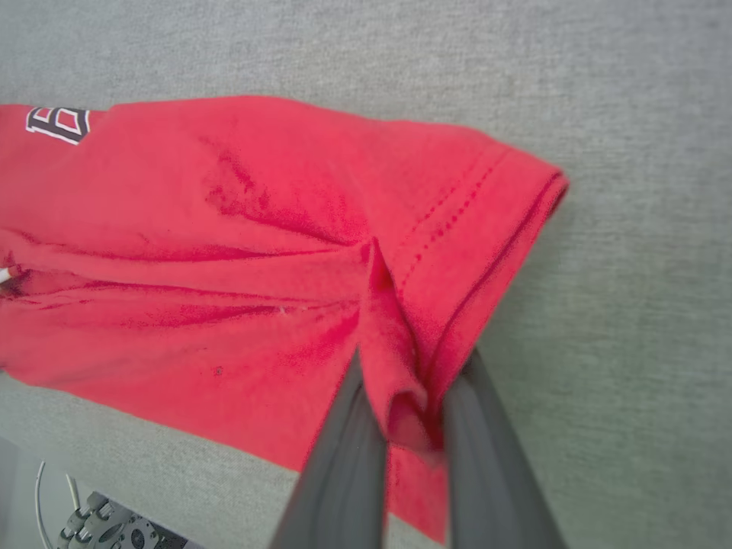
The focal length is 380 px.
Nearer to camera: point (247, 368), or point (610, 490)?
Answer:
point (610, 490)
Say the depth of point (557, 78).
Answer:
about 11.3 cm
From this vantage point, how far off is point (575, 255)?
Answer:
about 10.9 cm
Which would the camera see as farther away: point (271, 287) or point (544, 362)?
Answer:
point (271, 287)
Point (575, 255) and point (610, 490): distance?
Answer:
about 7.3 cm
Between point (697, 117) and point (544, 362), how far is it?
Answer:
about 8.6 cm
